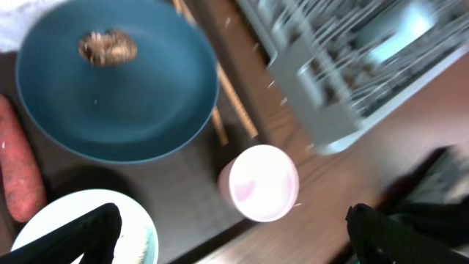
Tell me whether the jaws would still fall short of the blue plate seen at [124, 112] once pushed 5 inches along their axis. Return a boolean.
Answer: True
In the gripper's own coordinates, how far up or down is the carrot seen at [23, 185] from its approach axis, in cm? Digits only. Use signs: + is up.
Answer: -7
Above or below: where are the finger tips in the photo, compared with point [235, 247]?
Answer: Above
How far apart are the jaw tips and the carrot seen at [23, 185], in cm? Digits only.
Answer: 24
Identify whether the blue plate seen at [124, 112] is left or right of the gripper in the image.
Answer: left
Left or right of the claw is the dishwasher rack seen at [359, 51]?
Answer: right
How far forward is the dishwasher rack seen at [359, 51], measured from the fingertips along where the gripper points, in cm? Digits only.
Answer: 37
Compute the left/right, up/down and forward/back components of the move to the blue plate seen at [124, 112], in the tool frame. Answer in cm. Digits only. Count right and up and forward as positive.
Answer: (-14, -3, 20)
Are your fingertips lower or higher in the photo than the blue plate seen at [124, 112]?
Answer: Lower
